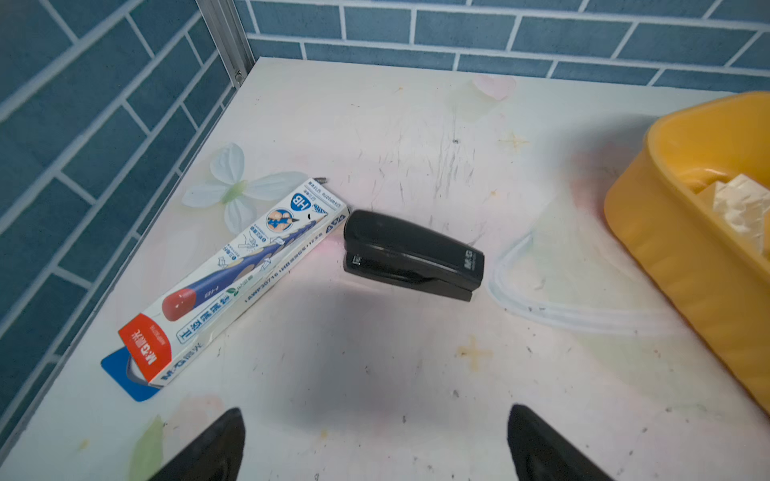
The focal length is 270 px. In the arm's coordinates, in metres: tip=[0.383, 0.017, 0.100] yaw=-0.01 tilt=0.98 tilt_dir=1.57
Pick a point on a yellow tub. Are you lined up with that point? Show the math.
Yellow tub: pixel (653, 189)
Where the gripper would land if it went straight down: (374, 420)
Gap right in the image ≈ 0.194 m
Gap up in the image ≈ 0.128 m
Image right, in the arm's axes = (cos(yaw), sin(yaw)) = (cos(-0.01), sin(-0.01)) = (1.000, -0.010)
Image up, in the arm's axes = (-sin(yaw), cos(yaw)) = (0.010, 1.000)
Move = gap right * image right + gap up * image up = 0.194 * (1.000, -0.010) + 0.128 * (0.010, 1.000) = (0.195, 0.126) m
Goal = tip + move = (0.383, 0.017) + (0.195, 0.126) = (0.578, 0.143) m
Distance to move = sqrt(0.195^2 + 0.126^2) = 0.232 m
Lined up (within 0.02 m)? 0.232 >= 0.02, so no
